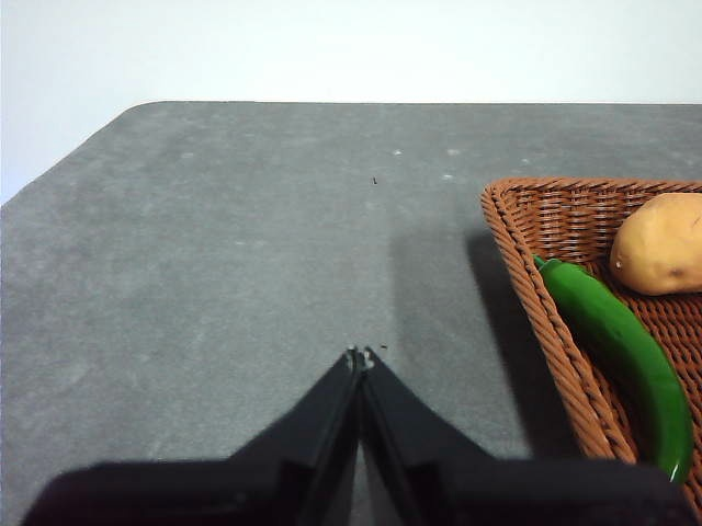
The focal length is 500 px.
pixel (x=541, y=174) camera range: 0.525 m.
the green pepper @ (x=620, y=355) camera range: 0.254 m.
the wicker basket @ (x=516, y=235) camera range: 0.296 m.
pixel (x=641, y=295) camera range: 0.330 m.
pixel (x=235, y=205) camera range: 0.461 m.
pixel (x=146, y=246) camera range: 0.401 m.
